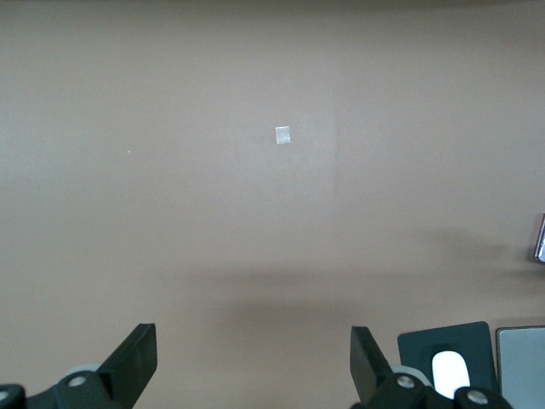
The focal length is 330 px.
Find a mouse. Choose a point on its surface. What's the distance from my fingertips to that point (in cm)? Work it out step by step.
Where the fingertips would meet: pixel (254, 333), depth: about 16.4 cm
Mouse: pixel (450, 372), depth: about 56.8 cm
Forward = object depth - fingertip depth = 56.8 - 16.4 = 40.4 cm
Right of the fingertips: about 31.4 cm
Down from the fingertips: about 22.4 cm
Total distance = sqrt(forward^2 + right^2 + down^2) = sqrt(40.4^2 + 31.4^2 + 22.4^2) = 55.9 cm
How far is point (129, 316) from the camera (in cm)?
60.6
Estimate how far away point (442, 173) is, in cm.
57.2
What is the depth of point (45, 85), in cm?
59.4
